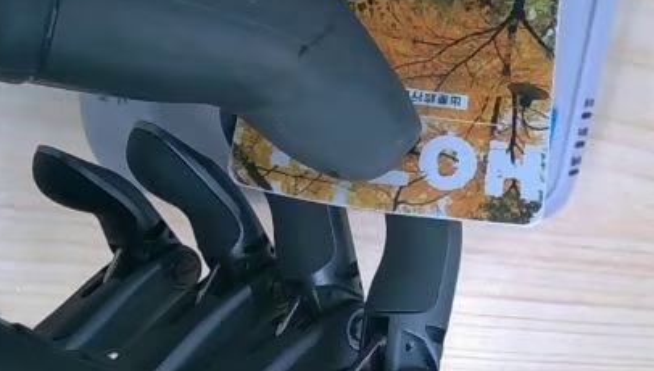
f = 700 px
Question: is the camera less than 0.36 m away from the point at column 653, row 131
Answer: yes

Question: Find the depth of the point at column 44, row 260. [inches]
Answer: 8.9 in

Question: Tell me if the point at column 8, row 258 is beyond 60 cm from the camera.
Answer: no

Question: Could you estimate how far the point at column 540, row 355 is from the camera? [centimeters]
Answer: 23.4 cm

